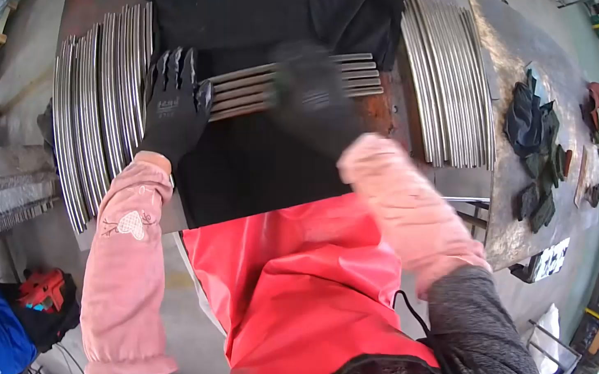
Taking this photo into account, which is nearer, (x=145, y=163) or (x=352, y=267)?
(x=145, y=163)

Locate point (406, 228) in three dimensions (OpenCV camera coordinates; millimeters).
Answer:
(132, 50, 289)

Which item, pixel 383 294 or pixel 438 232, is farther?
pixel 383 294

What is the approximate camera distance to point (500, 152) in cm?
42.4

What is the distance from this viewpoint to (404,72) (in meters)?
0.386

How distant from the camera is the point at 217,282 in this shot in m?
0.423

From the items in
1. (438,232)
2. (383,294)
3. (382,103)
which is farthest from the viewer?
(383,294)

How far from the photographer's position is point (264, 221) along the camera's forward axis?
0.514m

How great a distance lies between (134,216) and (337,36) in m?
0.389

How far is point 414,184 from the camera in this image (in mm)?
290

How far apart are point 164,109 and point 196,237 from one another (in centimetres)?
25.6

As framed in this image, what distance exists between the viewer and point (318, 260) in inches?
17.25

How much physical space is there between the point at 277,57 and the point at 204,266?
383 millimetres

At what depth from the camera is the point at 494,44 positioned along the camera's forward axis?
39.6cm

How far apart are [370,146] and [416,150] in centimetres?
14.9

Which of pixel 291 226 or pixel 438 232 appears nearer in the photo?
pixel 438 232

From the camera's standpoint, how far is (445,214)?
27.2 centimetres

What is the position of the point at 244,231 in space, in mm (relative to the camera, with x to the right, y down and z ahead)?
(-107, 84, 475)

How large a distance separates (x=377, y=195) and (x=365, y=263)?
0.174 metres

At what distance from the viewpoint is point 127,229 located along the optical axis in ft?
0.722

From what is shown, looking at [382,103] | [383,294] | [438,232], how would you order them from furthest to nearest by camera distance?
[383,294] > [382,103] > [438,232]

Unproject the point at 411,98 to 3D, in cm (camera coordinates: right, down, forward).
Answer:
(19.4, -15.6, 39.2)

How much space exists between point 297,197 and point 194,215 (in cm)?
17.0
